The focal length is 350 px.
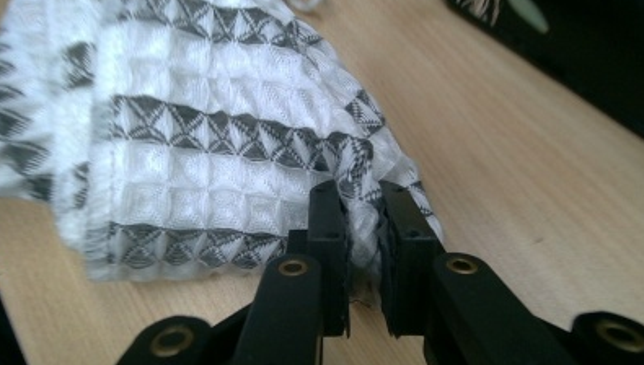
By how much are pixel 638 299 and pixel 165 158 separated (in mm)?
150

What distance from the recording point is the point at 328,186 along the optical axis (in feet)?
0.317

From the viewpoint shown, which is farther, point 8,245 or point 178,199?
point 8,245

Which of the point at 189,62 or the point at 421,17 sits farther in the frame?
the point at 421,17

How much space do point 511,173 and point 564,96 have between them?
0.041m

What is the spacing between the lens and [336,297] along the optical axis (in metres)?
0.077

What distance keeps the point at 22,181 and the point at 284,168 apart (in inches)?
2.64

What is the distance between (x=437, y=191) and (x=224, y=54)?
8.3 centimetres

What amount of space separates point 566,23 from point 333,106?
3.64 inches

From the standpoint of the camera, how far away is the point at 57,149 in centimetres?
8.9

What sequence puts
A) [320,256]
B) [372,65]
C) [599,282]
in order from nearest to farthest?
1. [320,256]
2. [599,282]
3. [372,65]

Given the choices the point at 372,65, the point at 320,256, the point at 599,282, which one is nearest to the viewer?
the point at 320,256

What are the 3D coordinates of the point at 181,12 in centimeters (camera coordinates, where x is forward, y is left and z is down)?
(9.5, 3.7, -4.5)

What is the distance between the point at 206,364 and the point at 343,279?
0.032 metres

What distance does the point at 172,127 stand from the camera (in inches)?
3.55

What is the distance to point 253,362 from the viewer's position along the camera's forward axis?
0.049 m

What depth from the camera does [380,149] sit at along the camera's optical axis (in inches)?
3.89

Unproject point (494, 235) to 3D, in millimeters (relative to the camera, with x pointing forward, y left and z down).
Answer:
(120, -59, 18)

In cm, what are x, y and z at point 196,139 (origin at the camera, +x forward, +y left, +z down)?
(9.2, 3.3, -1.1)

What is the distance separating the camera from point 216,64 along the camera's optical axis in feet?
0.318

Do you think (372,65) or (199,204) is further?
(372,65)

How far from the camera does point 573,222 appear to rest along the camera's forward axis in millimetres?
121

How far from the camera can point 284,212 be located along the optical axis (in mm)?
97
